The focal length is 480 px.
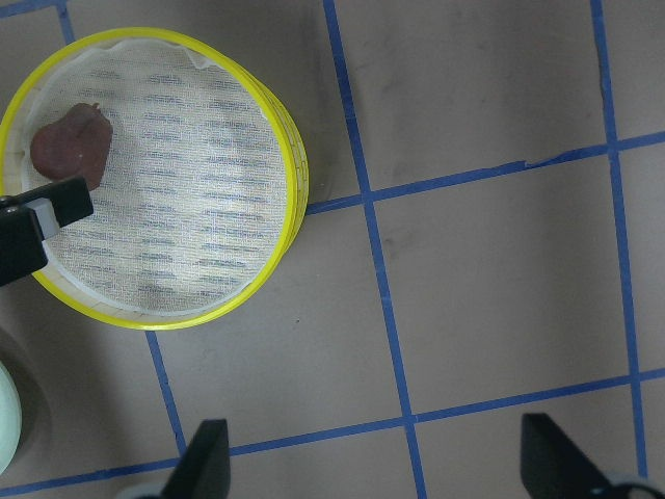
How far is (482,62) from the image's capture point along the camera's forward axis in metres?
0.44

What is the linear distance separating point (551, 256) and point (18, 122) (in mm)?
469

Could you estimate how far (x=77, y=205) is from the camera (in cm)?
26.2

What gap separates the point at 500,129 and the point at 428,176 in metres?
0.08

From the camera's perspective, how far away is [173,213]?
0.39 metres

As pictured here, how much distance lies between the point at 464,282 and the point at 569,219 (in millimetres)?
117

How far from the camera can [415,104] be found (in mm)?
448

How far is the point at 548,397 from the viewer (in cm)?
49.9

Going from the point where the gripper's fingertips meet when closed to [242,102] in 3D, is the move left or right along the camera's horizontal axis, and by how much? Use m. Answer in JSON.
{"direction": "left", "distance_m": 0.084}

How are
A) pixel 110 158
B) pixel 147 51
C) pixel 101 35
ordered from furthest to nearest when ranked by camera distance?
pixel 110 158 > pixel 147 51 > pixel 101 35

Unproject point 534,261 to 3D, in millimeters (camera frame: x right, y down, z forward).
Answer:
(193, 15, 474)

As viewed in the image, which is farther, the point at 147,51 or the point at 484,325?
the point at 484,325

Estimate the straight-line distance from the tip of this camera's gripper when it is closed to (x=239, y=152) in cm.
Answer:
26.6

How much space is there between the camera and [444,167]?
0.46 meters

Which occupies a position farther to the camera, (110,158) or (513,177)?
(513,177)

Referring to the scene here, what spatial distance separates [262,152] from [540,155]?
265 millimetres

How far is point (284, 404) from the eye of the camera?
1.655 ft

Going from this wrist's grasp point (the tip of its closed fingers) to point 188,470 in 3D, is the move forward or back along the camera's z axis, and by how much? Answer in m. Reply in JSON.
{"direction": "back", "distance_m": 0.045}

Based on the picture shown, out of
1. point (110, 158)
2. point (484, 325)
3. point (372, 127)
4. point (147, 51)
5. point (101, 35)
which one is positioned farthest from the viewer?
point (484, 325)

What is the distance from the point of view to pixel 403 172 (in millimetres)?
460

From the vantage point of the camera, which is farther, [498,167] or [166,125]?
[498,167]

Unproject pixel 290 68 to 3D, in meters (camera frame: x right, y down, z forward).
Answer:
(-0.045, -0.165, 0.444)

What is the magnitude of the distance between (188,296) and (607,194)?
1.305 feet

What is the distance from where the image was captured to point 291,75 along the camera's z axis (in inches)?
17.53

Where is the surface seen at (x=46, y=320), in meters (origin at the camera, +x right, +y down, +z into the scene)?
(-0.300, 0.076, 0.491)

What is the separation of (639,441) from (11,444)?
25.98 inches

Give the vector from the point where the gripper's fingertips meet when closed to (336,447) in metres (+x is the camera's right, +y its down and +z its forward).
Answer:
(-0.014, 0.155, 0.353)
